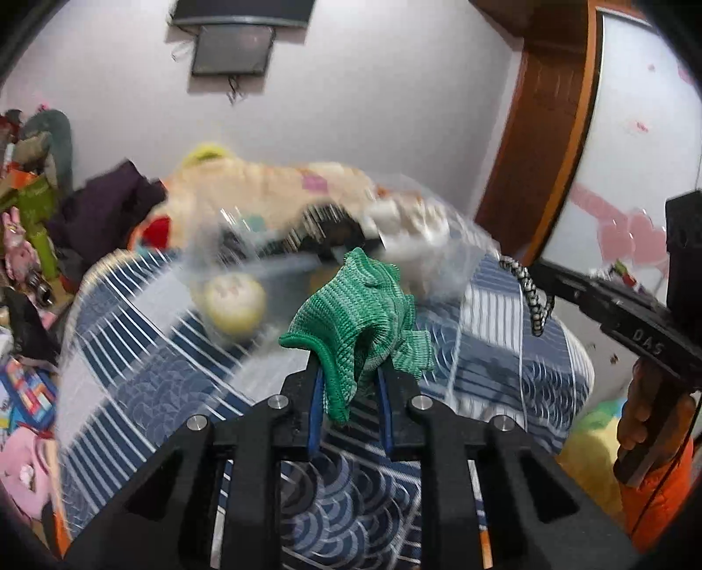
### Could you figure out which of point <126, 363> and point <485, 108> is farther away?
point <485, 108>

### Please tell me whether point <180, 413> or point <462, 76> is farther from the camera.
point <462, 76>

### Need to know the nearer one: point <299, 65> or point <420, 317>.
point <420, 317>

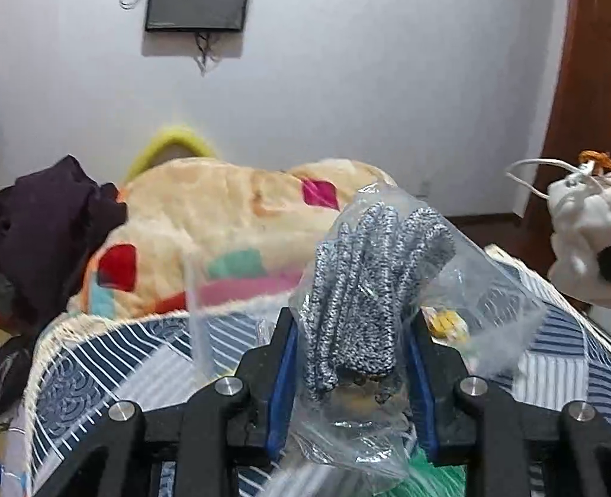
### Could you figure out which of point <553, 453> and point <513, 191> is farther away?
point <513, 191>

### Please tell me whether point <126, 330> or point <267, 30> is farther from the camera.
point <267, 30>

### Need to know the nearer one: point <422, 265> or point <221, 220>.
point <422, 265>

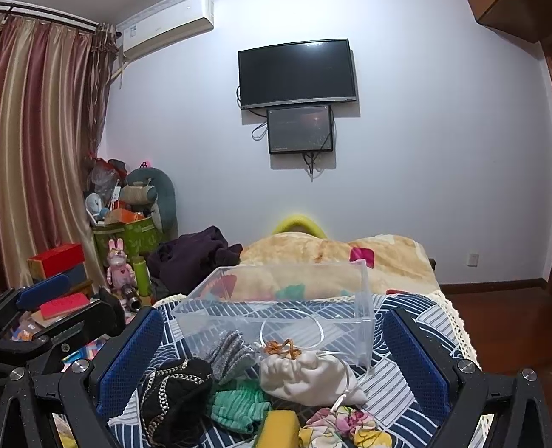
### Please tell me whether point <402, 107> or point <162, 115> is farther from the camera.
point <162, 115>

